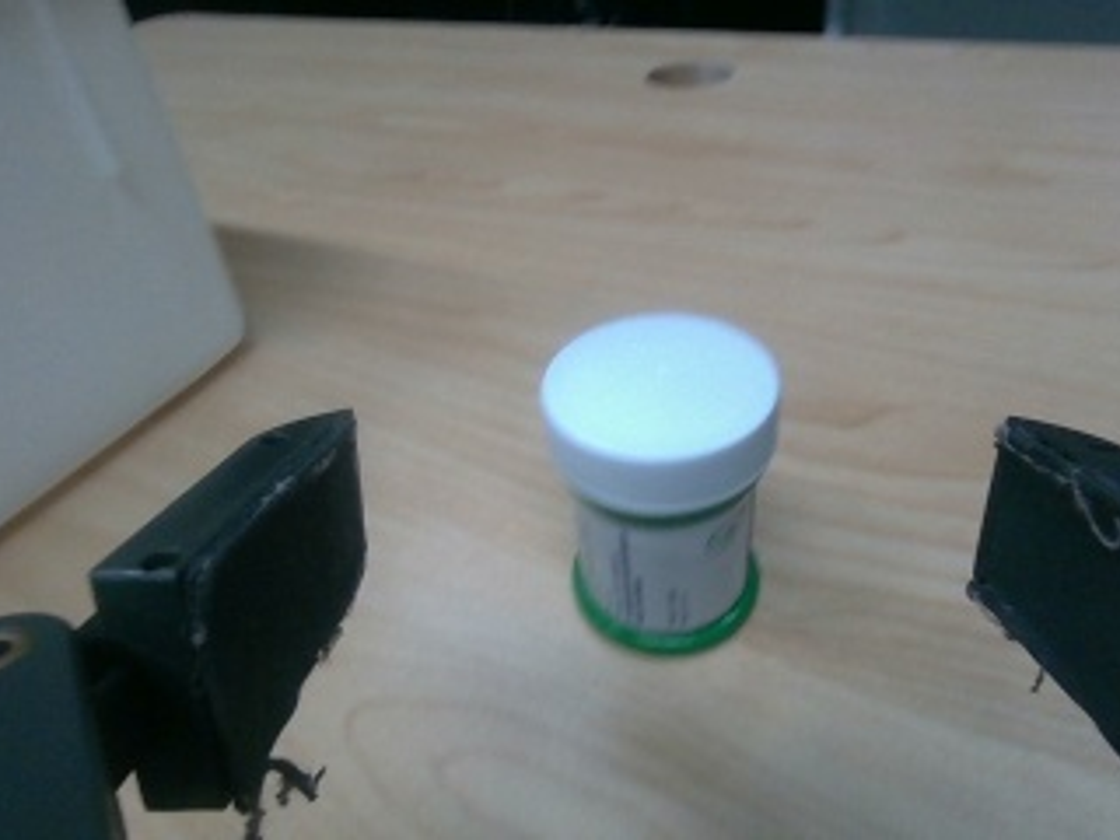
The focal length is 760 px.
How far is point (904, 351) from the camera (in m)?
0.215
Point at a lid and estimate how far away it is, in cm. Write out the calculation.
Pixel: (663, 383)
Edge pixels: (544, 413), (775, 413)
Span in pixels = 775 − 544 = 231 px
Real span ≈ 3.7 cm
Distance from the camera = focal length × real span ÷ span in pixels = 760 × 3.7 ÷ 231 = 12.2 cm
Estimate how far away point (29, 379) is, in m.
0.183
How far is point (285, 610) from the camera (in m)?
0.075
